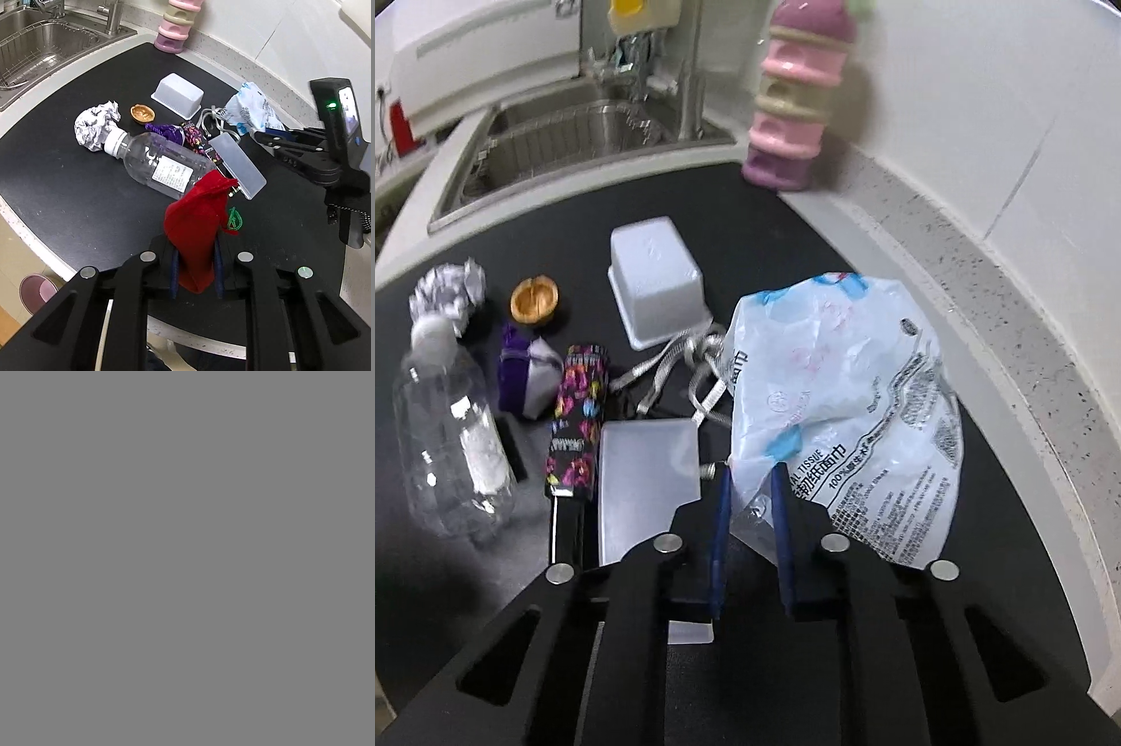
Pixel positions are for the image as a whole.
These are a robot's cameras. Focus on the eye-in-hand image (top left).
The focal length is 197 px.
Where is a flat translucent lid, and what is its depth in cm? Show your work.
Position in the image: (239, 166)
Edge pixels: (218, 135), (258, 192)
Span in pixels = √((258 - 218)² + (192 - 135)²) = 70 px
Physical span ≈ 10.7 cm
Distance = focal length × physical span / span in pixels = 197 × 10.7 / 70 = 30.1 cm
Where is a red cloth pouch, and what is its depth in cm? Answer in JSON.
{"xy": [197, 220], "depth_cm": 8.9}
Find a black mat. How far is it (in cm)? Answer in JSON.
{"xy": [66, 188], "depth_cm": 19.7}
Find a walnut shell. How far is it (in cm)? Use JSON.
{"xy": [143, 113], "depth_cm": 28.0}
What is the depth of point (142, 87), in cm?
31.9
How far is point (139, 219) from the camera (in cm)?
21.4
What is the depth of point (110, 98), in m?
0.283
